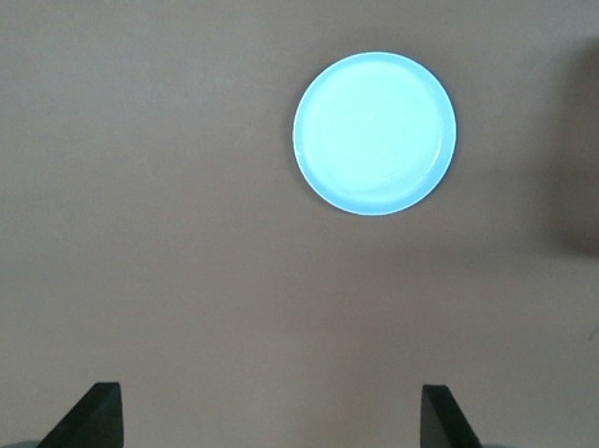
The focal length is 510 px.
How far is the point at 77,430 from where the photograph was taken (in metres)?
0.123

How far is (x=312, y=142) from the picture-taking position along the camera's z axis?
0.599m

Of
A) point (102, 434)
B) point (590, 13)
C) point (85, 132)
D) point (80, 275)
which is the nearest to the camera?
point (102, 434)

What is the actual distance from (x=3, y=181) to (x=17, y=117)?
0.085 meters

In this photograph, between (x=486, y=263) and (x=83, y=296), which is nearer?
(x=486, y=263)

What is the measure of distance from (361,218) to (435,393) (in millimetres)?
485

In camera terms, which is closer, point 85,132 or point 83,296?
point 85,132

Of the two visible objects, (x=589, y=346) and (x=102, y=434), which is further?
(x=589, y=346)

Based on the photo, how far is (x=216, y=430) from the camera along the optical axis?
2.298ft

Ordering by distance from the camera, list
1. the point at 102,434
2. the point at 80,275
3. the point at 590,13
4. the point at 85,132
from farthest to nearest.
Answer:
the point at 80,275 > the point at 85,132 > the point at 590,13 > the point at 102,434

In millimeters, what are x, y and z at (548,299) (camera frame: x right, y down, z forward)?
(310, 94, 627)

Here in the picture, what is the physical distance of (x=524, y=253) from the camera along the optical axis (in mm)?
617

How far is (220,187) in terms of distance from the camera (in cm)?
62.7

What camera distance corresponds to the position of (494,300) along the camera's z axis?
0.632 meters

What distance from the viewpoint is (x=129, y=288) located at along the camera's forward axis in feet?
2.183

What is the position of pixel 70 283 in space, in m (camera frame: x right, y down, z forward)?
(-0.302, 0.079, 0.670)

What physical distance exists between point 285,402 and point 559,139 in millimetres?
478

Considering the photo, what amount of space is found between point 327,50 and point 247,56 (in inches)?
3.68

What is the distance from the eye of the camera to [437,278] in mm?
632

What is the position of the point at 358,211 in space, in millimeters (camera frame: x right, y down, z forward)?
(70, -15, 605)

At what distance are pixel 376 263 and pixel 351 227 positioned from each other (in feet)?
0.185

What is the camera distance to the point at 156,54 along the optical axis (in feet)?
1.965

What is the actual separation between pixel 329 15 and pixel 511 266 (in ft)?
1.218
